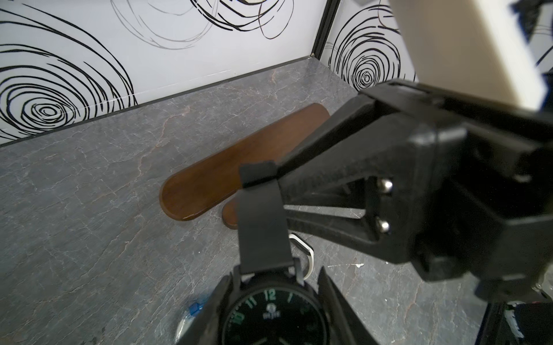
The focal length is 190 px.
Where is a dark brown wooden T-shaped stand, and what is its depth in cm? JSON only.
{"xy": [204, 183], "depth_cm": 19.6}
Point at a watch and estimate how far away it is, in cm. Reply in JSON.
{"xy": [273, 312], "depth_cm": 6.6}
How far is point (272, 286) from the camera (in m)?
0.065
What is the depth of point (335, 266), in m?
0.328
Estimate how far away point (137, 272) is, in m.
0.274
